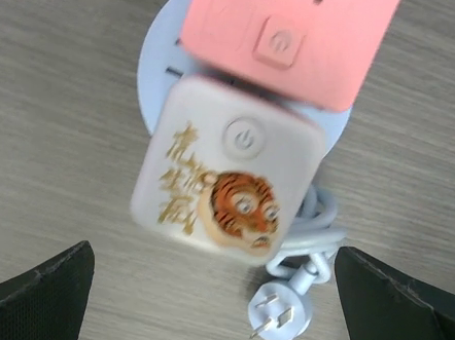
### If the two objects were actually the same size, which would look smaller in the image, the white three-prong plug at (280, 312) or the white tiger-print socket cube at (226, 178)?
the white three-prong plug

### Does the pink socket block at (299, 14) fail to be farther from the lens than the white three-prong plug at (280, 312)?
yes

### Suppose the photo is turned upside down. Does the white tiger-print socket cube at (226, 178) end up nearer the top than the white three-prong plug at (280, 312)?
no

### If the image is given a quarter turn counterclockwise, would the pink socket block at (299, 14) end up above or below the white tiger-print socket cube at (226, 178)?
above

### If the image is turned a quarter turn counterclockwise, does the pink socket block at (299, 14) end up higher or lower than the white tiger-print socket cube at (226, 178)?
higher

